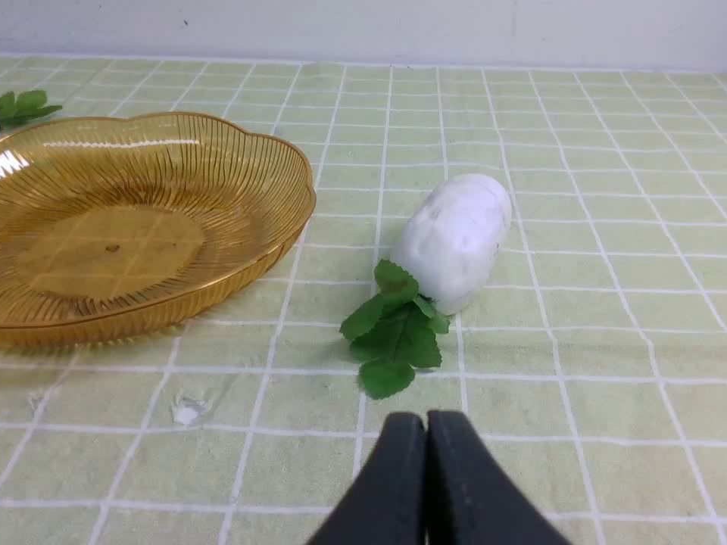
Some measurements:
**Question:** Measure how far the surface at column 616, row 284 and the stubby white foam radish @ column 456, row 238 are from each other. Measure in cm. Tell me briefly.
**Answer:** approx 11.4cm

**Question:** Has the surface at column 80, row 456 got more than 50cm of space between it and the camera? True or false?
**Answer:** false

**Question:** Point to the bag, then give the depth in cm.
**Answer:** No bag in view, so I can't say.

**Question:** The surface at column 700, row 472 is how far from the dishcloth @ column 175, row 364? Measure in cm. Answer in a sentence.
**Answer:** I'd need a view that shows the dishcloth, and this one doesn't.

